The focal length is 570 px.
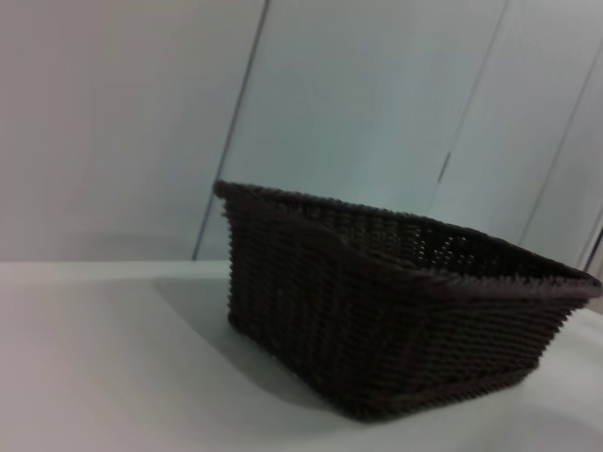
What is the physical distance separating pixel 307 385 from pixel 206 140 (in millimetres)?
246

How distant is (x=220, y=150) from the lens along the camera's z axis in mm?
530

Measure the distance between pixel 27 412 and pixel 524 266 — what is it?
0.427 m

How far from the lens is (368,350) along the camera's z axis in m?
0.338

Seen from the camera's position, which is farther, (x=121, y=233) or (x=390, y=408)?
(x=121, y=233)

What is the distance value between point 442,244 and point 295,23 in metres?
0.259

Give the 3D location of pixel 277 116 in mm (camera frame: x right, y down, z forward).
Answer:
(-17, -108, 553)

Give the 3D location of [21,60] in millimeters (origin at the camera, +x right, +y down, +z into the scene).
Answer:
(-189, -116, 400)

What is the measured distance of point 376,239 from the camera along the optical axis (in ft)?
1.819

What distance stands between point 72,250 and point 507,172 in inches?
25.91

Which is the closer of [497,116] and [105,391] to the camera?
[105,391]

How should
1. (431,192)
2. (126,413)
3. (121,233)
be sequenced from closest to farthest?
(126,413) → (121,233) → (431,192)

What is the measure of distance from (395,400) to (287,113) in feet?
1.009

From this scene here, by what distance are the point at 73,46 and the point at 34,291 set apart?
17.7 centimetres

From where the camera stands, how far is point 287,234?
0.366 meters

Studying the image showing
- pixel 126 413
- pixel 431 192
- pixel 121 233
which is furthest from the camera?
pixel 431 192

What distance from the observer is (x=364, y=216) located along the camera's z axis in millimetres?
538

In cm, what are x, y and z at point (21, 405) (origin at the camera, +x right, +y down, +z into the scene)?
(-13.2, 8.5, 27.9)

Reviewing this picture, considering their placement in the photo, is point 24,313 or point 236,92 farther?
point 236,92

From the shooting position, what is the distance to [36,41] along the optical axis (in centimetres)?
40.2

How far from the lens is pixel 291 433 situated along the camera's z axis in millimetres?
321

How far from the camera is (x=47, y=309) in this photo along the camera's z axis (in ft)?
1.257

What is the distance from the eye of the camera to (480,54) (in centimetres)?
72.6
